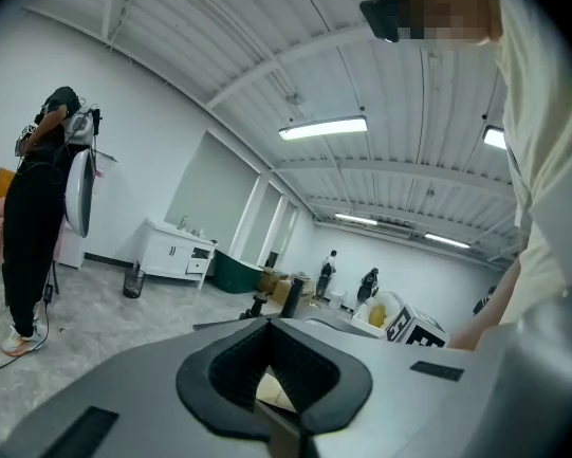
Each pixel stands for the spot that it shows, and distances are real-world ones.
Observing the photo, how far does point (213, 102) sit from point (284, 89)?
1.081 metres

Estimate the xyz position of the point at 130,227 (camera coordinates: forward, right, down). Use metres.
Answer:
(1.615, -2.123, -0.042)

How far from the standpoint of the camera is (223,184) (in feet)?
9.235

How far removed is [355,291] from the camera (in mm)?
4477

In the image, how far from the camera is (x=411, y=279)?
3850 mm

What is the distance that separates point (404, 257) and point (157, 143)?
20.064ft

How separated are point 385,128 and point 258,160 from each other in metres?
2.508

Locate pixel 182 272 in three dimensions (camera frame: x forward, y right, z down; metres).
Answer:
(1.946, -1.470, 0.615)

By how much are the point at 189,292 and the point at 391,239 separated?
5.063 metres

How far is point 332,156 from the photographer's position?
2.415 meters

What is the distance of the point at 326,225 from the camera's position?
5203mm

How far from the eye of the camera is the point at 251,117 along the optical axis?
232.9 centimetres

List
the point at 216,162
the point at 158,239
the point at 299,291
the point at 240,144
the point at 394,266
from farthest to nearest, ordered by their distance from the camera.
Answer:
1. the point at 394,266
2. the point at 240,144
3. the point at 216,162
4. the point at 158,239
5. the point at 299,291

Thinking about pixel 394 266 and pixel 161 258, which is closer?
pixel 161 258

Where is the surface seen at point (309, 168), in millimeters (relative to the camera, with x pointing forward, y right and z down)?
(3006, 459, -1166)

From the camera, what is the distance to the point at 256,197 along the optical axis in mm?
3495

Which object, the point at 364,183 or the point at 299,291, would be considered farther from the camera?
the point at 364,183

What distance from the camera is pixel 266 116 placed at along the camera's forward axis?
87.76 inches

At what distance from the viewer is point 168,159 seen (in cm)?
190.1

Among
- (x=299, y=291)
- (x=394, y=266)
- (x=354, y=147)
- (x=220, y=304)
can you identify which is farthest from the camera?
(x=394, y=266)

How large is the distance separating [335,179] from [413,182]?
1544 millimetres

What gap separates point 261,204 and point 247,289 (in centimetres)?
197.5

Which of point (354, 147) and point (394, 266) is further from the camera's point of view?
point (394, 266)
